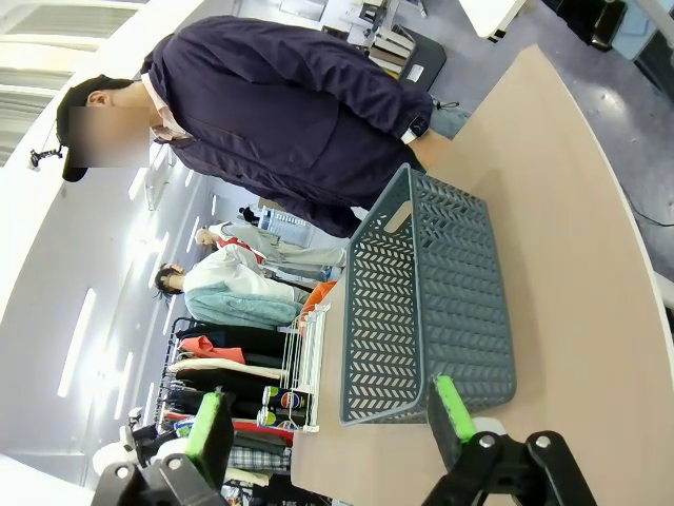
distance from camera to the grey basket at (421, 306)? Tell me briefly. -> Relative to the camera, the grey basket at (421, 306) sits at a depth of 37.3 cm.
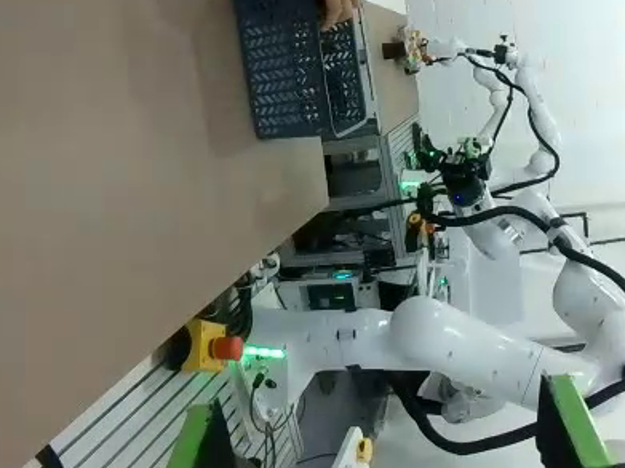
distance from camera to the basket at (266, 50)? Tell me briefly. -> Relative to the camera, the basket at (266, 50) sits at a depth of 82.4 cm.
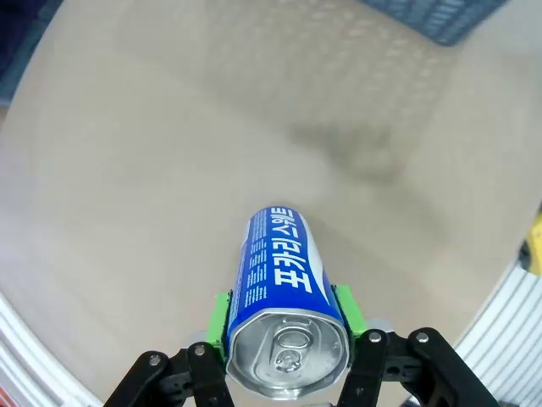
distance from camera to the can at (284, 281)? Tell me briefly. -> Relative to the camera, the can at (284, 281) sits at a depth of 11.9 cm.
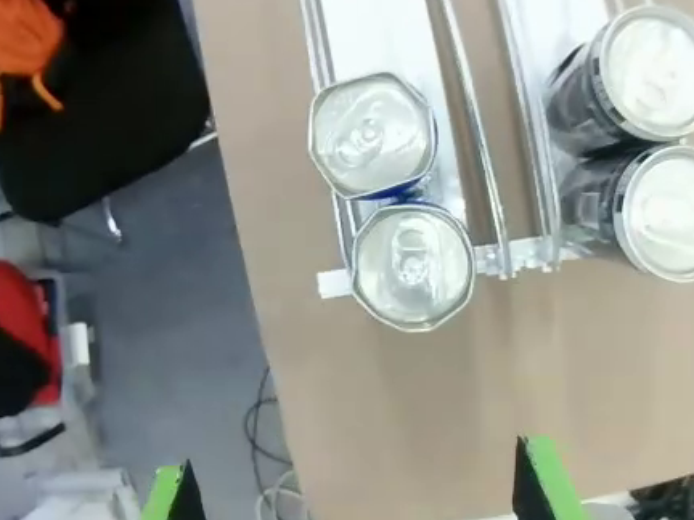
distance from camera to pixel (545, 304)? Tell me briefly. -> Relative to the camera, pixel (545, 304) sits at a depth of 36.4 cm.
